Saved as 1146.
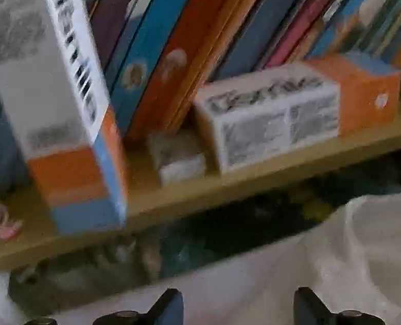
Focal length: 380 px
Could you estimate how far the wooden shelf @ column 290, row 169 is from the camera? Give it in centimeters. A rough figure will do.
About 24 centimetres.
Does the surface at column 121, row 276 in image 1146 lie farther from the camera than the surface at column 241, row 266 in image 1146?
Yep.
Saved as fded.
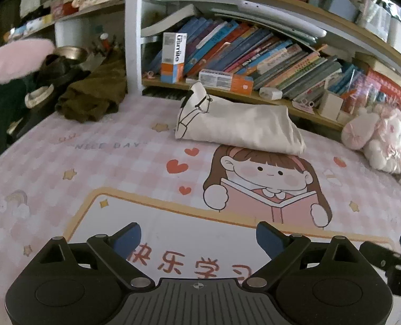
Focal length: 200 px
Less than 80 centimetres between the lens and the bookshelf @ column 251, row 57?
Yep.
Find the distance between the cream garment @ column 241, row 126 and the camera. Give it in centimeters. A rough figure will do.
About 34 centimetres.
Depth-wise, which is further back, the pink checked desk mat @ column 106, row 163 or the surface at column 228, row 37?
The surface at column 228, row 37.
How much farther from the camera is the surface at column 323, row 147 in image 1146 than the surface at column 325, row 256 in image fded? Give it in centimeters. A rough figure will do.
18 centimetres.
